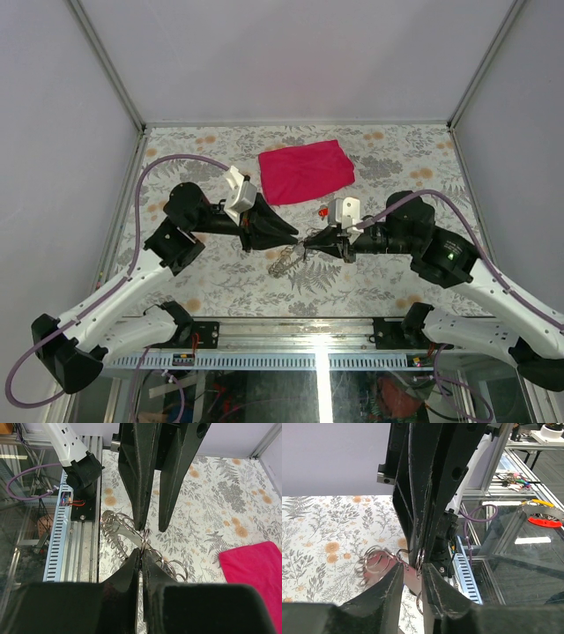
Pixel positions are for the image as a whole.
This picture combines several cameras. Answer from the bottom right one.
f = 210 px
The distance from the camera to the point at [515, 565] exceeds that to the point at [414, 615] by 13.6 cm.
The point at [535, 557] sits 62.8 cm from the camera.
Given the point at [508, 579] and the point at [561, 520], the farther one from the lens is the point at [561, 520].
